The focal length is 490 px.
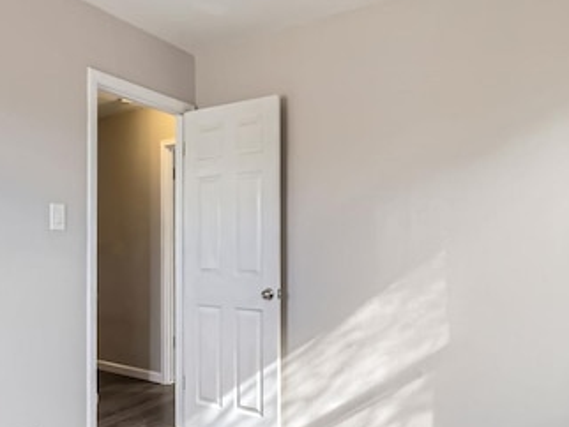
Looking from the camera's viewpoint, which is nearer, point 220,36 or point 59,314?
point 59,314

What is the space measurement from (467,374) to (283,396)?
103cm

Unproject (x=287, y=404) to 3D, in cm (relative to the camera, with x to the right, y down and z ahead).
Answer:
(1, 111, 272)

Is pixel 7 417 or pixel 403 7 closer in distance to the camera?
pixel 7 417

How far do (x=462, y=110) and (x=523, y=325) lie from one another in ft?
3.34

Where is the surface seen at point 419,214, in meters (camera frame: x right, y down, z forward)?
(0.66, 0.02, 2.43)

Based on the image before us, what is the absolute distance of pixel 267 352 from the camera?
8.87 feet

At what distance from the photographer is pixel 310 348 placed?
2.69m

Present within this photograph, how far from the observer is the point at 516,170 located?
221cm

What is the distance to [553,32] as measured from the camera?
2.18 metres

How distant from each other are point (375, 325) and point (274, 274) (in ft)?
2.00

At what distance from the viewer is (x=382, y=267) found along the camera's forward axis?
250cm

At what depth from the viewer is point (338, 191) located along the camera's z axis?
8.75ft

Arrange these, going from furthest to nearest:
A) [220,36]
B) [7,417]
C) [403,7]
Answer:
[220,36] > [403,7] > [7,417]

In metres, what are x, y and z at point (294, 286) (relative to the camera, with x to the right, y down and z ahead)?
(0.05, 0.43, 2.77)

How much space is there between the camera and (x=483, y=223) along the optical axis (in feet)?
7.44

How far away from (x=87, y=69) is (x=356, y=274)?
1.73m

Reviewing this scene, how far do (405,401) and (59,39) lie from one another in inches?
96.4

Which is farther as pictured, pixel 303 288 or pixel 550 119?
pixel 303 288

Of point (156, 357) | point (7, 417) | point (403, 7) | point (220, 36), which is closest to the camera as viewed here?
point (7, 417)

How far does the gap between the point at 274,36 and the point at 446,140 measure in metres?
1.22

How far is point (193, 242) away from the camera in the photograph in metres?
3.05

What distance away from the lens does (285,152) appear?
9.34ft
